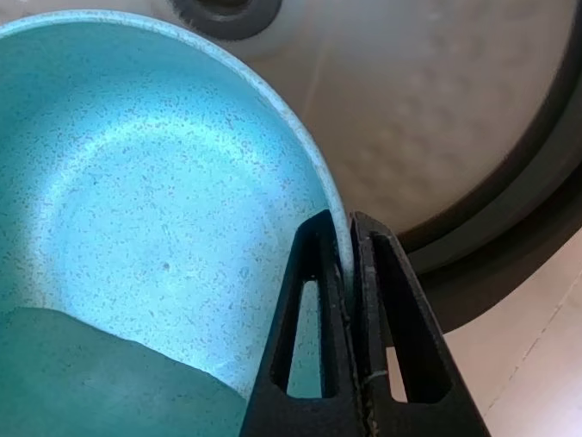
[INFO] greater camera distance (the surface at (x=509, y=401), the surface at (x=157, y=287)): surface at (x=509, y=401)
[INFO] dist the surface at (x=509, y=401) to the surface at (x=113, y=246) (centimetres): 34.8
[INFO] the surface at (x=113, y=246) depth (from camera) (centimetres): 17.3
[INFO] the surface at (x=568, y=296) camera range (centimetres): 37.2
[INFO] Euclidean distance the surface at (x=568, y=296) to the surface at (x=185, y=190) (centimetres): 30.6
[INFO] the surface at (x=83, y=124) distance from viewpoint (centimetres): 16.2
